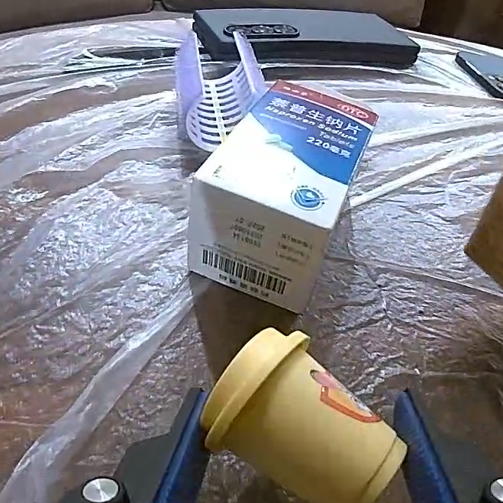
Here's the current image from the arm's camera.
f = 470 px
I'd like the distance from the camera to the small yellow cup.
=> 9.7 centimetres or so.
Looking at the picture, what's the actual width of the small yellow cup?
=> That'd be about 2.7 centimetres.
